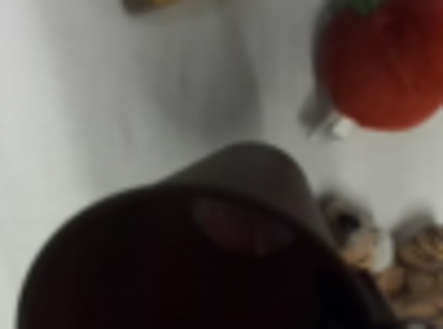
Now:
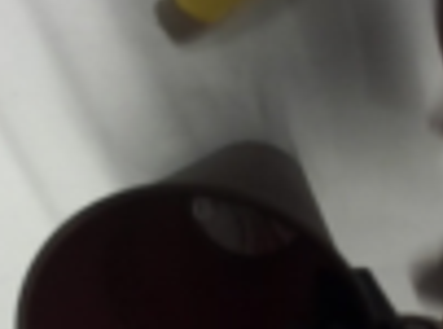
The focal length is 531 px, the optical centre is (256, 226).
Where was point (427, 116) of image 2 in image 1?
[297, 106]
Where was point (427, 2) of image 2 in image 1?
[309, 29]
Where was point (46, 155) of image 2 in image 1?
[2, 74]
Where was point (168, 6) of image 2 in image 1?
out of view
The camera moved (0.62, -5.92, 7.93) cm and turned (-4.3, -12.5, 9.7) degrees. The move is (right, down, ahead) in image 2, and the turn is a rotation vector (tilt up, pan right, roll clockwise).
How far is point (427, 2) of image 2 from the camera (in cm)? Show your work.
Match in image 1: (309, 29)
Lens distortion: small
With the camera's turn undone = (309, 29) rotated by (4.3, 12.5, -9.7) degrees = (393, -44)
Shift in y = -44 - 2 = -46 px
Pixels from centre = -44 - 226 = -270 px
Depth = (focal length * move down - pixels from centre * move ahead) / shift = (531 * (-5.92) - (-270) * 7.93) / (-46) = (-3143.52 - (-2141.1)) / (-46) = -1002.42 / (-46) = 21.8 cm
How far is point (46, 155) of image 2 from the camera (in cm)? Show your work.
Match in image 1: (2, 74)
Lens distortion: small
With the camera's turn undone = (2, 74) rotated by (4.3, 12.5, -9.7) degrees = (105, 77)
Shift in y = 77 - 155 = -78 px
Pixels from centre = 77 - 226 = -149 px
Depth = (focal length * move down - pixels from centre * move ahead) / shift = (531 * (-5.92) - (-149) * 7.93) / (-78) = (-3143.52 - (-1181.57)) / (-78) = -1961.95 / (-78) = 25.2 cm
